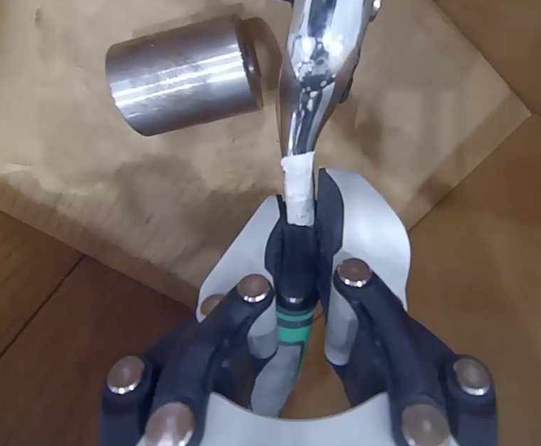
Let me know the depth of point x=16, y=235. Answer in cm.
20.1 cm.
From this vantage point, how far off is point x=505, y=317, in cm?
12.5 cm.
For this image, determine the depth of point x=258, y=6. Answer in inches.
5.6 in.
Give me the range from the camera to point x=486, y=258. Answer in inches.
5.7 in.
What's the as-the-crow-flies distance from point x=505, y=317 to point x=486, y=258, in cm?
2.9 cm.
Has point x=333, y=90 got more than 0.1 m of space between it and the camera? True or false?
False.
